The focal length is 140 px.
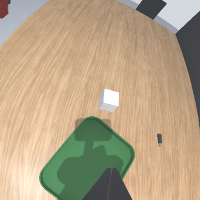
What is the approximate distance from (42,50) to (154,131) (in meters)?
0.468

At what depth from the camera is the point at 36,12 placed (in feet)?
1.639

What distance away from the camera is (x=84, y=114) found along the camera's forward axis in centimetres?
37.3

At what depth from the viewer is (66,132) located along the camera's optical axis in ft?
1.099

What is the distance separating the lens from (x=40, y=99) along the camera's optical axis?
0.350 m

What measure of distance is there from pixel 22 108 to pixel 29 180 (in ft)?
0.589

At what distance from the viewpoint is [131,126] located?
406 millimetres

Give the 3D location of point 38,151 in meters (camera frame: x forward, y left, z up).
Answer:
(0.291, 0.150, -0.117)

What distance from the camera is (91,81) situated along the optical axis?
43.0 centimetres

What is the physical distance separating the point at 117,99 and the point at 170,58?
1.749ft

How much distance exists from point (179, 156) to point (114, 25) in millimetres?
674

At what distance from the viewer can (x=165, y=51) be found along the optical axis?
0.713m

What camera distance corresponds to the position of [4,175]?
0.234m

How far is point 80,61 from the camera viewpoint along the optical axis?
0.453 meters

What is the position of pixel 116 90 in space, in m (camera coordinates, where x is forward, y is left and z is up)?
(0.448, -0.054, 0.031)

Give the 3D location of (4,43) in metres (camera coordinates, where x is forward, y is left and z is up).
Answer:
(0.382, 0.344, 0.203)
